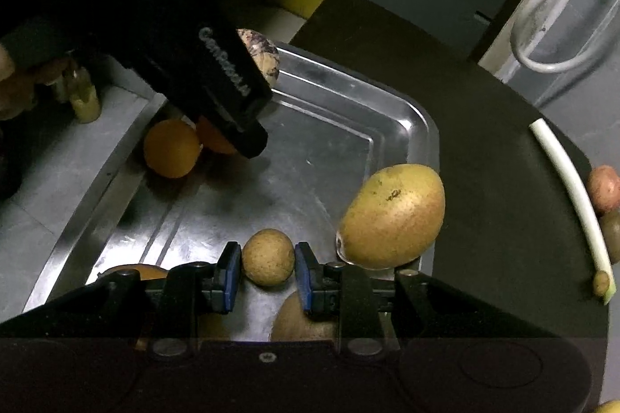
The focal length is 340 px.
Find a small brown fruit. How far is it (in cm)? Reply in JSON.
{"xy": [267, 256], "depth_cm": 14.3}
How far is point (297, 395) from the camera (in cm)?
4.3
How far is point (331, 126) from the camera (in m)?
0.252
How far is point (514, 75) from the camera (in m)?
0.563
